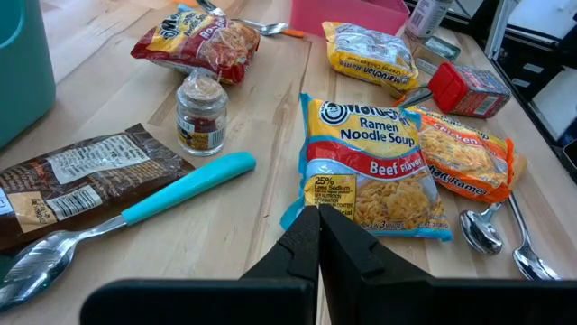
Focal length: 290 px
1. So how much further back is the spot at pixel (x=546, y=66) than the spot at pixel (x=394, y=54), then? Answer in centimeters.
Around 29.4 centimeters
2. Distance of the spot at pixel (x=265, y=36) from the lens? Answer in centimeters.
Around 43.0 centimeters
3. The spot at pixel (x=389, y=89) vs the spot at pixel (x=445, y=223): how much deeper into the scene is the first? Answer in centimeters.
Around 15.9 centimeters
